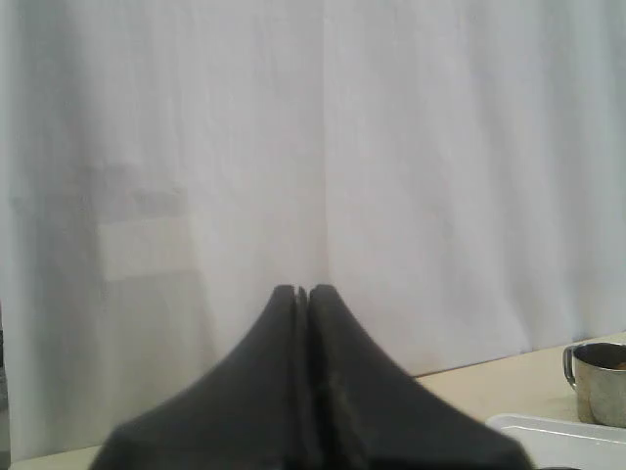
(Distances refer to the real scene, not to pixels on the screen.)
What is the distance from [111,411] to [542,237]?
2.271 feet

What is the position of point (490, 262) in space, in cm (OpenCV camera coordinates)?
(28.5, 8.0, 76.8)

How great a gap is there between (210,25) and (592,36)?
0.61m

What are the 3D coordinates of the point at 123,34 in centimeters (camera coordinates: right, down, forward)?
(-24.1, -22.9, 62.7)

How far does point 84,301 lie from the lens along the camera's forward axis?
2.080 ft

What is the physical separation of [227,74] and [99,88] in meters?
0.17

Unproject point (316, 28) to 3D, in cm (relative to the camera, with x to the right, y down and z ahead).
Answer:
(0.8, -26.0, 68.6)

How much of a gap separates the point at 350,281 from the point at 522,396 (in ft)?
0.90

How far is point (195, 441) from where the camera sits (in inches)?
2.08

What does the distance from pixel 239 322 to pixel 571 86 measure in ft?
2.11

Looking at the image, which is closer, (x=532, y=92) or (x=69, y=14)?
(x=69, y=14)

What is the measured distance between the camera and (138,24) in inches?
24.82

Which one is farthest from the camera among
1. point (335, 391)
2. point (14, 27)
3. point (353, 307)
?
point (353, 307)

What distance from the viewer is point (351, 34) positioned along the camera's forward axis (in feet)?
2.29

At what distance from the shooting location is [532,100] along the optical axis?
0.77 m

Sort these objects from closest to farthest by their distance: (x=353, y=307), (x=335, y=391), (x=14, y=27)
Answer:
(x=335, y=391) < (x=14, y=27) < (x=353, y=307)

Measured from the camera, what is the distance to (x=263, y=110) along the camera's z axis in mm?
676

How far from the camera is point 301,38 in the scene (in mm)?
682

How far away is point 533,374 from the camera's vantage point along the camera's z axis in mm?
711

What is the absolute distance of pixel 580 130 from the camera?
0.80 m

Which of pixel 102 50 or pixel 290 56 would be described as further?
pixel 290 56

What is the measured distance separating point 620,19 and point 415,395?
3.117 feet
